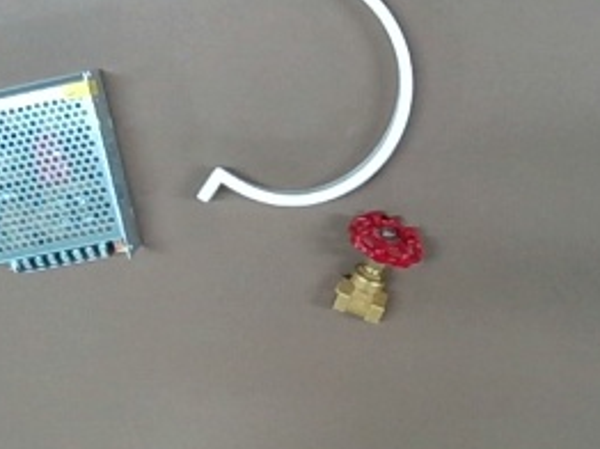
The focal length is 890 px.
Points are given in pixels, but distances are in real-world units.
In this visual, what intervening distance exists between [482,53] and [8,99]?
320 millimetres

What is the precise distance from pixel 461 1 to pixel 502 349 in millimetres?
248

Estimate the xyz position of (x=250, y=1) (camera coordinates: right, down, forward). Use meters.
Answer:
(-0.033, -0.152, 0.595)

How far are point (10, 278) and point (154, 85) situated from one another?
18.0 cm

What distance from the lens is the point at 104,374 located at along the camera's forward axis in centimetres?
66.3

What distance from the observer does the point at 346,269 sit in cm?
63.7

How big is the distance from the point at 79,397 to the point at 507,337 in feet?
1.04

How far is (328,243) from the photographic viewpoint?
24.91 inches

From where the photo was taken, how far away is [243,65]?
23.82 inches

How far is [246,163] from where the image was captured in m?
0.62

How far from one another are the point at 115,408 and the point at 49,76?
251mm

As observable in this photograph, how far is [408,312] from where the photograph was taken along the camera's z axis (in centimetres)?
64.3

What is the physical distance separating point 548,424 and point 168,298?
0.29m

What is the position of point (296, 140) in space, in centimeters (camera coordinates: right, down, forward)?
(-0.3, -5.9, 61.6)

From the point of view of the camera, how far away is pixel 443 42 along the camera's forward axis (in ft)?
1.96

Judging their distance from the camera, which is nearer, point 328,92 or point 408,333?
point 328,92

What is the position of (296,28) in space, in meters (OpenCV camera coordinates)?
(-0.002, -0.133, 0.598)

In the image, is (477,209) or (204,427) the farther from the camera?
(204,427)

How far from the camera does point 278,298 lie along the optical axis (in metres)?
0.64

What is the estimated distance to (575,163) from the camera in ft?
2.01
